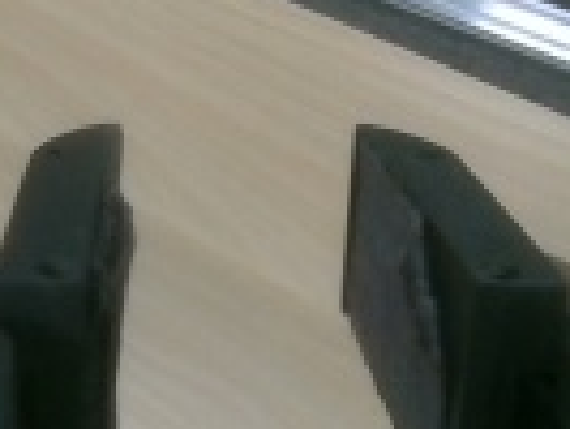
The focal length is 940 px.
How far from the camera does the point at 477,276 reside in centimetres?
7.8

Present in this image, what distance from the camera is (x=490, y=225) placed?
0.09m

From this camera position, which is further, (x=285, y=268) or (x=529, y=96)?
(x=529, y=96)

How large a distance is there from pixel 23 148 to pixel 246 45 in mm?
103

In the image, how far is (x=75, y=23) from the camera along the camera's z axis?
1.293ft

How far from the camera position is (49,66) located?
1.253 ft

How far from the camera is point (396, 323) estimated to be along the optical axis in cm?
9.4

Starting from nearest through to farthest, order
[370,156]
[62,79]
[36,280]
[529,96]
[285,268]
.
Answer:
[36,280]
[370,156]
[285,268]
[62,79]
[529,96]

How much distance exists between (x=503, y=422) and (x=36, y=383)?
38 millimetres

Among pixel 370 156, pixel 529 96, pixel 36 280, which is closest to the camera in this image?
pixel 36 280

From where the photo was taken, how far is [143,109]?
0.37 meters

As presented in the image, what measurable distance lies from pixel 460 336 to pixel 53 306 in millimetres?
33

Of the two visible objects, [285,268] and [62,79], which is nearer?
[285,268]

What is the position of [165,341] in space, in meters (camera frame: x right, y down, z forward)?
(-0.042, 0.043, 0.323)

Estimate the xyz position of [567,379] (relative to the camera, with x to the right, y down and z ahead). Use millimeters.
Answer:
(21, 12, 74)

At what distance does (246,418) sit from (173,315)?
0.04 meters

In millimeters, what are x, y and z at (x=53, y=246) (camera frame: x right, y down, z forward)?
(-19, 3, 76)

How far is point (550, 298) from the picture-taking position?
0.08 metres

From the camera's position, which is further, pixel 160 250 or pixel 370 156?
pixel 160 250

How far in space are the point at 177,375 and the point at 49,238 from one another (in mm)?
246

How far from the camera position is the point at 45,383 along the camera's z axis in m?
0.07

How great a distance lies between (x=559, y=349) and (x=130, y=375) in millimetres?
253

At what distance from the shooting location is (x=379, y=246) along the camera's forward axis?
9.9 cm
